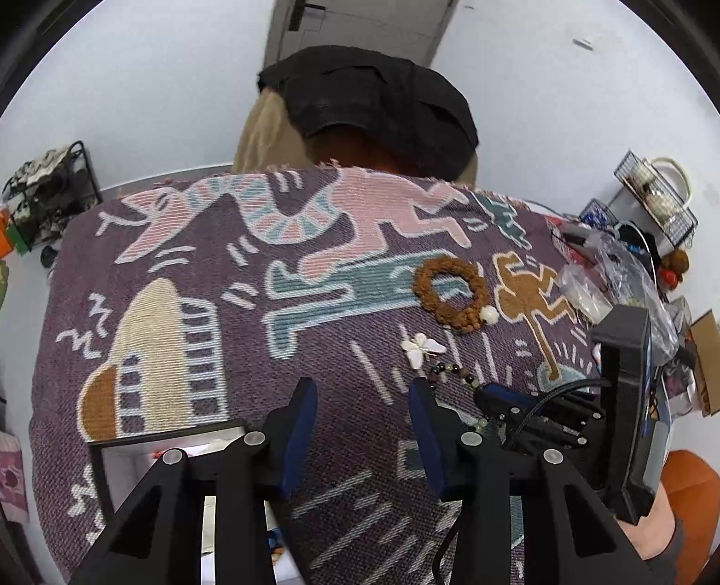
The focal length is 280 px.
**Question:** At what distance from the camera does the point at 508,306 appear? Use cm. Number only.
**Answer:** 31.1

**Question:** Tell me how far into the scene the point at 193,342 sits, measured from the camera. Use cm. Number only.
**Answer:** 19.6

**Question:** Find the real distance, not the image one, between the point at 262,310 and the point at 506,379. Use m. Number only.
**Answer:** 0.241

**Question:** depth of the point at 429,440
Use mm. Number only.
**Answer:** 78

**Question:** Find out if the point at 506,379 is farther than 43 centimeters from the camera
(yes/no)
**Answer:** no

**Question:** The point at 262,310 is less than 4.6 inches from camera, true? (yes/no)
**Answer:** no

